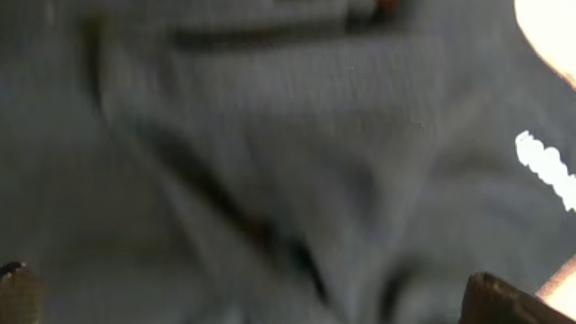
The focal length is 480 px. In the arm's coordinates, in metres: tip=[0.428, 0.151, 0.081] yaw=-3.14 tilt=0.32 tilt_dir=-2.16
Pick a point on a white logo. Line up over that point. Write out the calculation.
White logo: at (566, 192)
Spot straight below the gripper: (208, 166)
Offset right in the picture ≈ 0.161 m
Offset up in the picture ≈ -0.019 m
Picture right, in the arm's axes = (cos(yaw), sin(yaw)) = (cos(-3.14), sin(-3.14)) = (-1.000, -0.002)
Picture up, in the arm's axes = (-sin(yaw), cos(yaw)) = (0.002, -1.000)
Move = offset right × picture right + offset up × picture up = 0.161 × (-1.000, -0.002) + (-0.019) × (0.002, -1.000) = (-0.161, 0.019) m
Goal = tip + move = (0.428, 0.151) + (-0.161, 0.019) = (0.267, 0.170) m
Length of the move = √((-0.161)² + 0.019²) = 0.162 m
Lined up before moving (within 0.02 m)? 0.162 ≥ 0.02, so no
